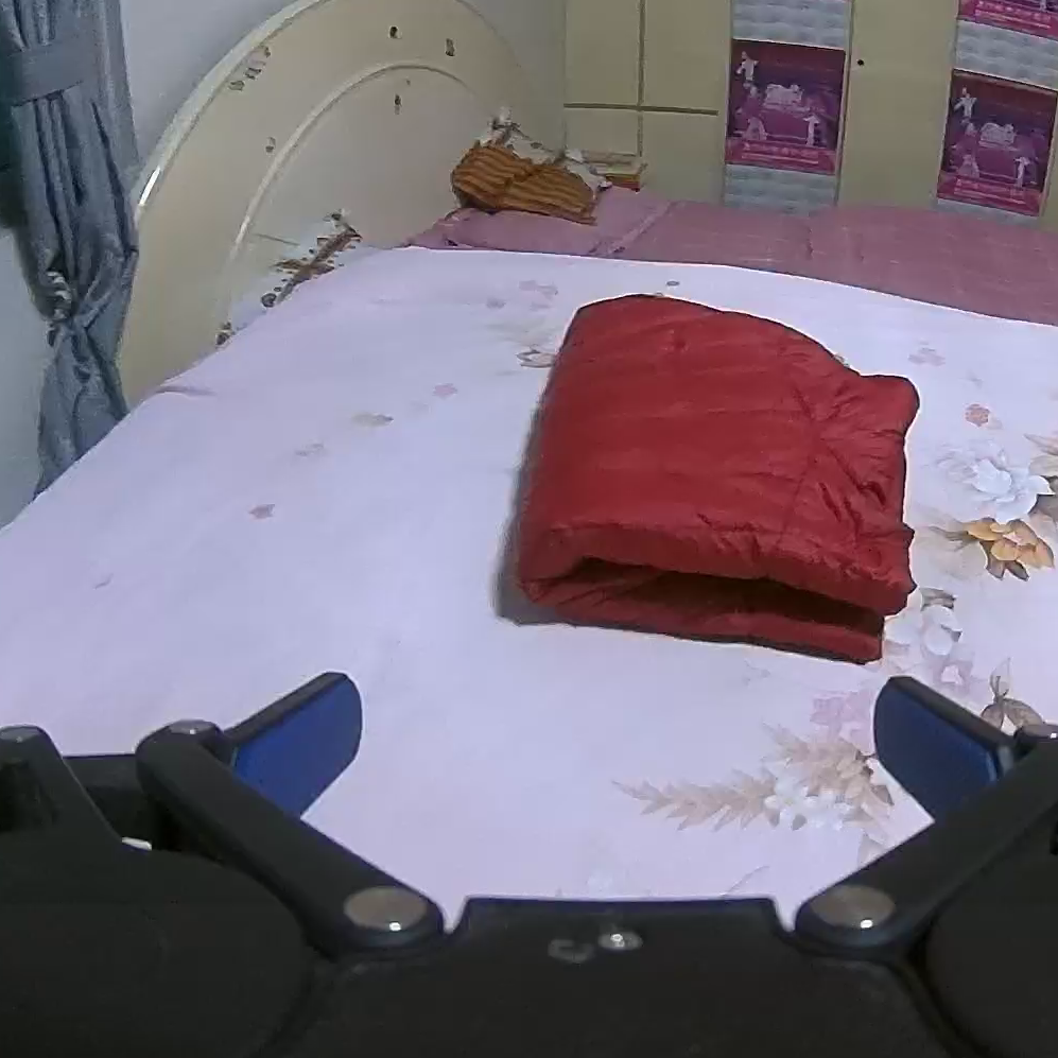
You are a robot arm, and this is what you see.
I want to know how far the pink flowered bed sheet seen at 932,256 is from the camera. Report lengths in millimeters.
1752

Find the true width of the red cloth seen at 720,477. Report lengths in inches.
8.8

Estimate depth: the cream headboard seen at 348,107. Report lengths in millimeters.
1302

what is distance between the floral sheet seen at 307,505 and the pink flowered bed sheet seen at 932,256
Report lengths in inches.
65.8

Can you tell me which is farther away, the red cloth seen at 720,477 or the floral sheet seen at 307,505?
floral sheet

